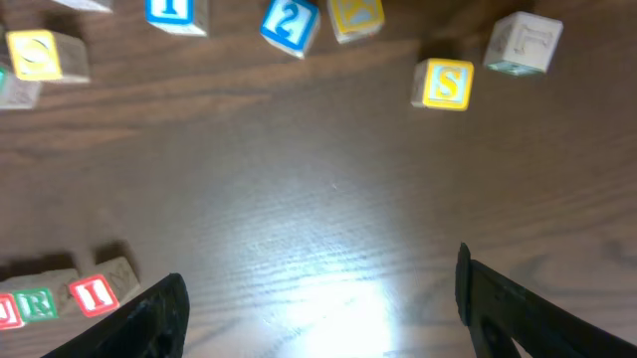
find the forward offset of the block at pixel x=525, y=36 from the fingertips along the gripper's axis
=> Approximately 152 millimeters.
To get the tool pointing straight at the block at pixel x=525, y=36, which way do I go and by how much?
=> Right 133 millimeters, then up 69 millimeters.
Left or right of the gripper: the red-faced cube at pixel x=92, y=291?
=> Left.
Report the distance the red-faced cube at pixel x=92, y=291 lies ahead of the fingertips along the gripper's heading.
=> Approximately 115 millimeters.
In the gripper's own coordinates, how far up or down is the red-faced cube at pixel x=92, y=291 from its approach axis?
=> Down 111 millimeters.
